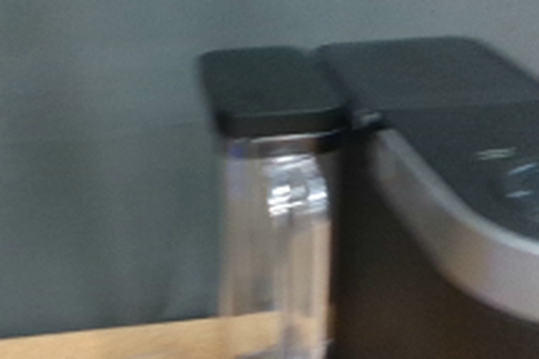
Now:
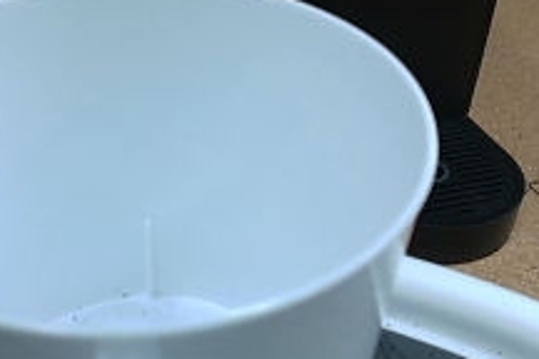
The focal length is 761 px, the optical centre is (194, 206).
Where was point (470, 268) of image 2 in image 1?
out of view
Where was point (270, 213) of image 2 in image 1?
out of view
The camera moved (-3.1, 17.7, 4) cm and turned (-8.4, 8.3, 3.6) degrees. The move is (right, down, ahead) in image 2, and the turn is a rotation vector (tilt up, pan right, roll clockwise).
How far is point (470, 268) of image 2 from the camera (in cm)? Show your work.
Same point in image 1: out of view, so can't triangulate
Depth by eye ≈ 45.4 cm
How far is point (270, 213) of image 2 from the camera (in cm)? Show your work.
Same point in image 1: out of view, so can't triangulate
Depth by eye ≈ 13.7 cm
